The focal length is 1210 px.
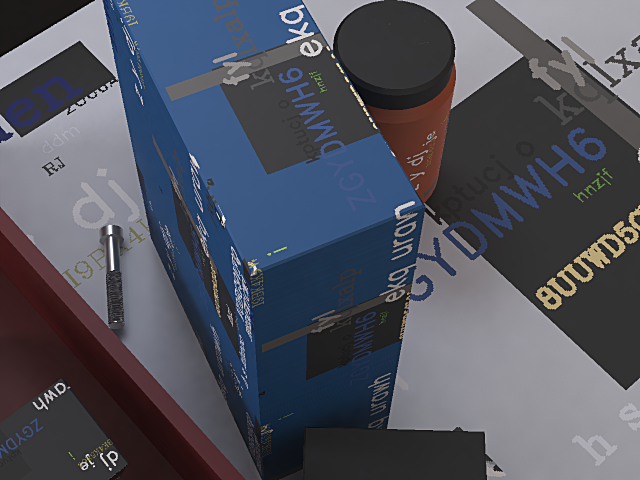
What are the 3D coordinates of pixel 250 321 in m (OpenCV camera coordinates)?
(-0.024, 0.028, 0.420)

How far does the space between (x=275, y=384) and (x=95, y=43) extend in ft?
0.992

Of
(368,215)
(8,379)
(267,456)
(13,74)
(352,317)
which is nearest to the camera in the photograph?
(368,215)

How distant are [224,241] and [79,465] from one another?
0.132m

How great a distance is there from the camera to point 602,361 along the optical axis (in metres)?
0.597

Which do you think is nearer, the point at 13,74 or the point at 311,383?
the point at 311,383

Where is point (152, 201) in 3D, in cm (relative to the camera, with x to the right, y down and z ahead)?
(-7.8, -1.8, 56.1)

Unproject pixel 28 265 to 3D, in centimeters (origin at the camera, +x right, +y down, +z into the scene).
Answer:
(-13.0, 1.1, 53.9)

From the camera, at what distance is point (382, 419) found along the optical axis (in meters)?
0.557

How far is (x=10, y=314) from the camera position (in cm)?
60.1

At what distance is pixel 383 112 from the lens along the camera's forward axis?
1.826 ft

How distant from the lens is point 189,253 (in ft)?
1.659

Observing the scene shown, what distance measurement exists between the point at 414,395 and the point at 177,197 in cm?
17.5

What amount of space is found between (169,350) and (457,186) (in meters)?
0.177

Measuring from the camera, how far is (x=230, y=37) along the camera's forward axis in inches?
17.11

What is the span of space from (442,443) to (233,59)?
7.46 inches

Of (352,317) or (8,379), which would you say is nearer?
(352,317)

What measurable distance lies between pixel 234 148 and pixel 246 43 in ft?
0.150

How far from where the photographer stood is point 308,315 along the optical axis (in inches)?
16.91

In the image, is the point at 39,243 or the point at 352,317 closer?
the point at 352,317

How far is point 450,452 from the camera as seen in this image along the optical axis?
50.9 cm

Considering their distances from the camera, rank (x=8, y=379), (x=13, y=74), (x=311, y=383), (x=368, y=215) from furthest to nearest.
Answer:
(x=13, y=74)
(x=8, y=379)
(x=311, y=383)
(x=368, y=215)

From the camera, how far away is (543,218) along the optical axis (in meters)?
0.638
